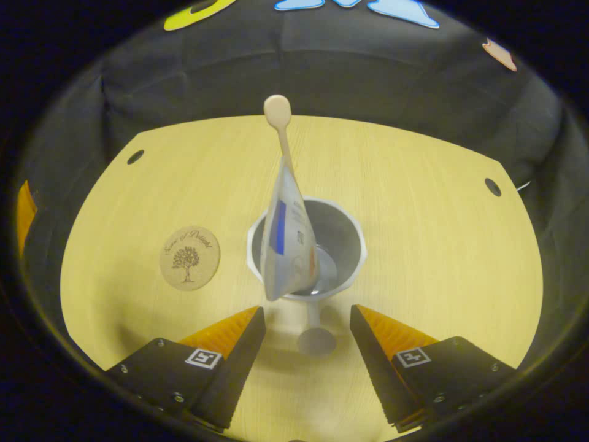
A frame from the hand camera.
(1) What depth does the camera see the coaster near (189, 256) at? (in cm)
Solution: 21.0 cm
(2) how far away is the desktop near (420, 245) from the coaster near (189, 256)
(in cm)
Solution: 27.7 cm
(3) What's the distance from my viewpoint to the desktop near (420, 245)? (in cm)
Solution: 21.1 cm
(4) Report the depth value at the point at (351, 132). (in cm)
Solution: 34.2 cm
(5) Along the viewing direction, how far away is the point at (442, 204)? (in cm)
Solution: 24.5 cm
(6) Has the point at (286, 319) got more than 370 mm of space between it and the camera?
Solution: no
